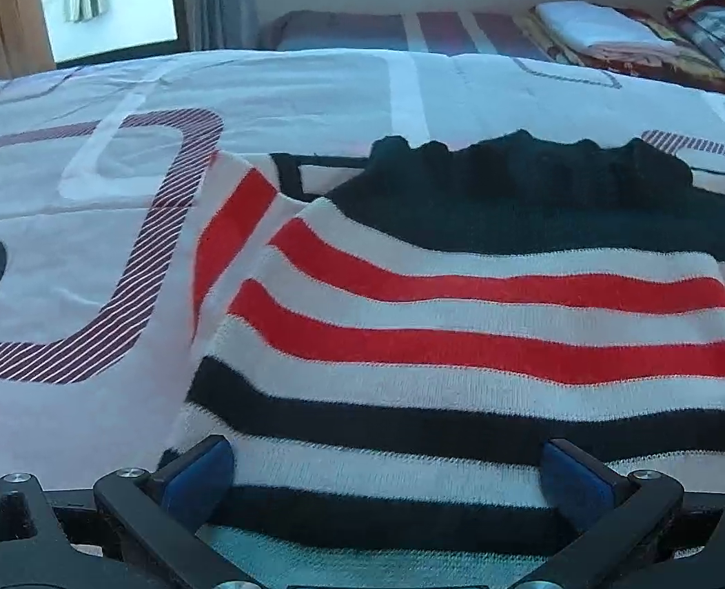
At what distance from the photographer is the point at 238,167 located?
0.24 m

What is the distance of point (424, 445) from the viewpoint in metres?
0.15

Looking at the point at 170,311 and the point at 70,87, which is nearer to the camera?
the point at 170,311

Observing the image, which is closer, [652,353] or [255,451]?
[255,451]

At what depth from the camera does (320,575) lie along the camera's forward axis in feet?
0.40

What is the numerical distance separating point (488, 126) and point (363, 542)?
0.31m

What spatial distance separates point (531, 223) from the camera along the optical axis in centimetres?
24.4

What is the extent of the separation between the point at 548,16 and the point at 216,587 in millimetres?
1715

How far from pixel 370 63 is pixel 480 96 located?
111mm

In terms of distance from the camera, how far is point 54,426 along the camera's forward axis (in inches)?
7.03

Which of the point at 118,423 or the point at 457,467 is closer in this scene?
the point at 457,467

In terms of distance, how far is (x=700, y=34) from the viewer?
1.30m

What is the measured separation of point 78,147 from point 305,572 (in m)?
0.35

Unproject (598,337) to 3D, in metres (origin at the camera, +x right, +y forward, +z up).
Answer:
(0.089, 0.181, -0.016)

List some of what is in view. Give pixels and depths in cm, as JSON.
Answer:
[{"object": "bed", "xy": [44, 176], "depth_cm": 31.2}]

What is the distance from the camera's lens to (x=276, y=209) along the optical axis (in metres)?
0.24

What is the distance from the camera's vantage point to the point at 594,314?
0.19m

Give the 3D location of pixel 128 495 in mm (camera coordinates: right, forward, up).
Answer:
(-46, 87, -38)
